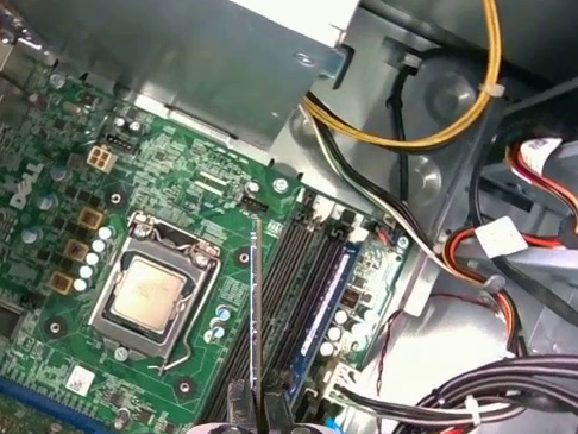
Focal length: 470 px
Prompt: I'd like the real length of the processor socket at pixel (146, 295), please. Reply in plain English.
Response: The actual length of the processor socket at pixel (146, 295) is close to 7.1 cm.

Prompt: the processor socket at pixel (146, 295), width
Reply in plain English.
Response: The estimated width of the processor socket at pixel (146, 295) is 5.0 cm.

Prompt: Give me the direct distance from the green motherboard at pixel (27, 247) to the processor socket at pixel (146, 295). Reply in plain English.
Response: distance from the green motherboard at pixel (27, 247) to the processor socket at pixel (146, 295) is roughly 6.8 cm

